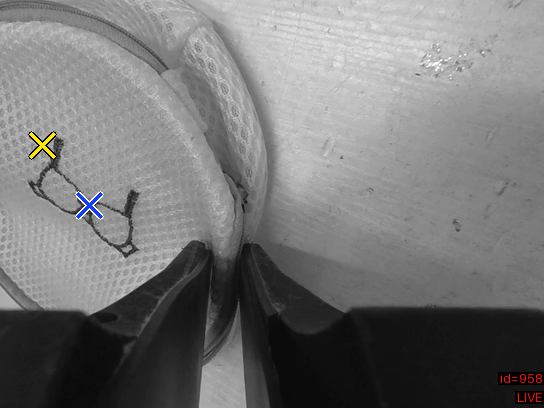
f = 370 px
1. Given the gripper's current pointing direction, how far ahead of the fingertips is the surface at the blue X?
0.8 inches
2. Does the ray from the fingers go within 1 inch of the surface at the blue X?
no
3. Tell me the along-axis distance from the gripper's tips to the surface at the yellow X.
1.5 inches
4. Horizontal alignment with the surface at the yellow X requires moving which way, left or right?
left
